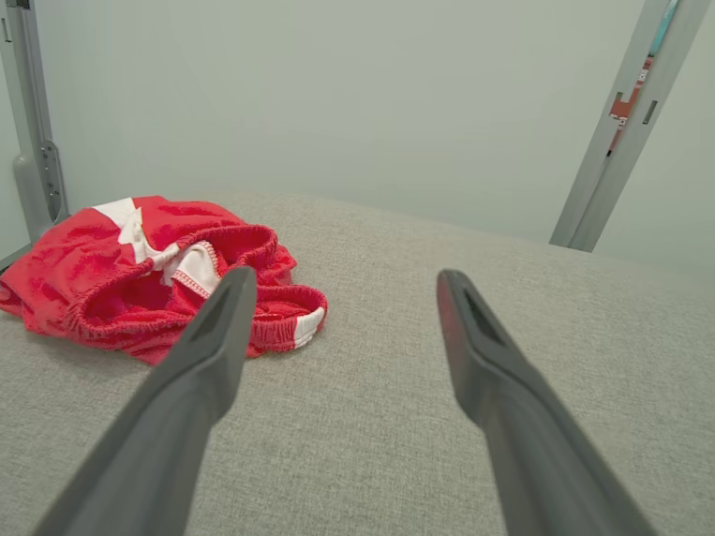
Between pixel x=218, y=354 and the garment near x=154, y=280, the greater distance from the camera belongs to the garment near x=154, y=280.
